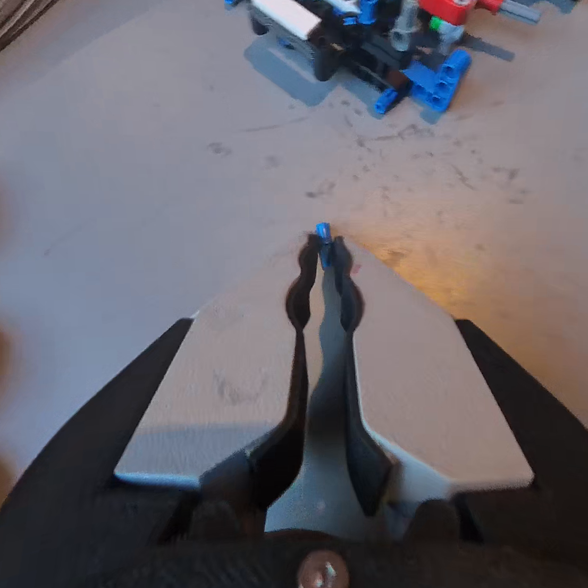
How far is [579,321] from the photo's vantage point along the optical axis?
14.0cm

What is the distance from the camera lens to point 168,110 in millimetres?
171

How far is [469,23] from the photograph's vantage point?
167 mm

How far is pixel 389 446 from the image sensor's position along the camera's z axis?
69mm

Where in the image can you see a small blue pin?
(322, 232)

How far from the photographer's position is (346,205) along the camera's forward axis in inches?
6.15

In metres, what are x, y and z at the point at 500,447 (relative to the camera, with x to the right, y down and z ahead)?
(0.034, 0.024, 0.067)

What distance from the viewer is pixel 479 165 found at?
0.154 m

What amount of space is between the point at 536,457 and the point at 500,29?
0.174 m

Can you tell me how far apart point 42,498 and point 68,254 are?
11.5 cm

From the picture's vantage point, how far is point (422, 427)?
0.233 ft

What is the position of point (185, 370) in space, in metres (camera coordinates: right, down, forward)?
(-0.020, 0.014, 0.085)

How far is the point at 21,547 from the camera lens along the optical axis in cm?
6.1

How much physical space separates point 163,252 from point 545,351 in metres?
0.138
